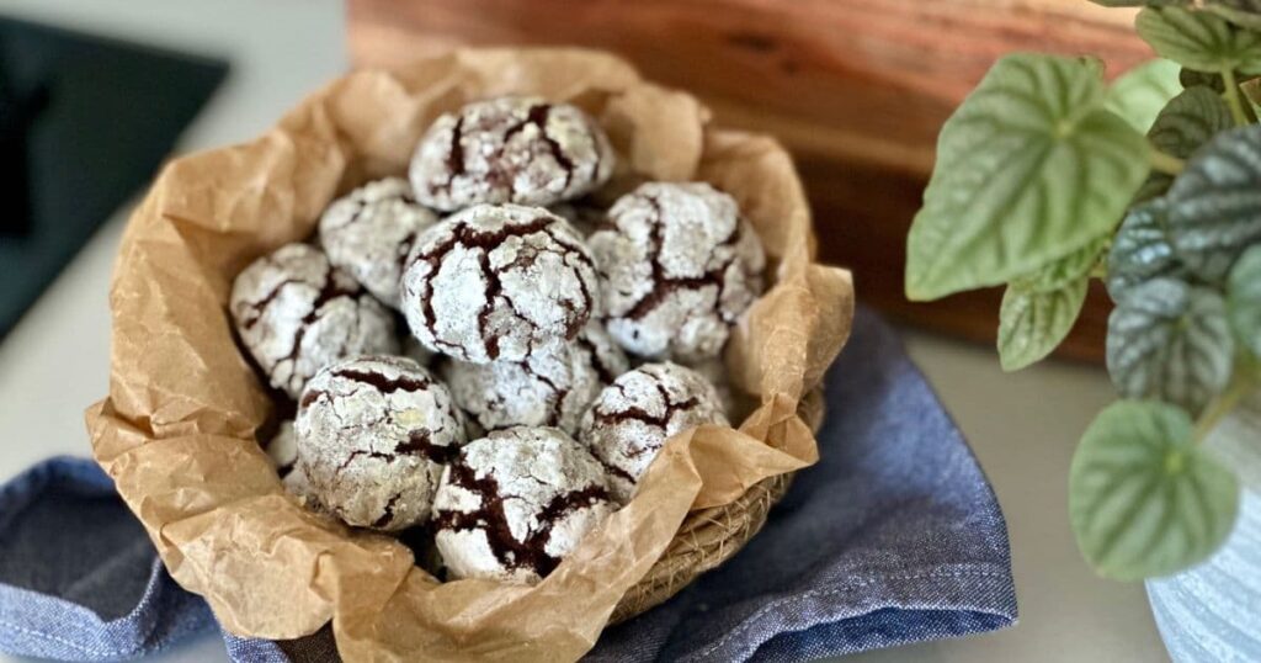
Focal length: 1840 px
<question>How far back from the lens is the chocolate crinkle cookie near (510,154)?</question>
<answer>43.9 cm</answer>
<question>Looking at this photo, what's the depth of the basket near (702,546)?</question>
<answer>39.5 cm</answer>
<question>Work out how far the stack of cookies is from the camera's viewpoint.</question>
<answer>40.9 cm</answer>
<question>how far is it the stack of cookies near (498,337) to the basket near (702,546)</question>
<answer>6.5 cm</answer>
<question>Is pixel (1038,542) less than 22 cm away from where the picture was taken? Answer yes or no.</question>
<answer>No</answer>
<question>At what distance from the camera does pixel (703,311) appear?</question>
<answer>43.9 cm</answer>
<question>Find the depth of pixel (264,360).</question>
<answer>43.5 cm</answer>
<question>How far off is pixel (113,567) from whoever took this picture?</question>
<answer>43.0 cm</answer>
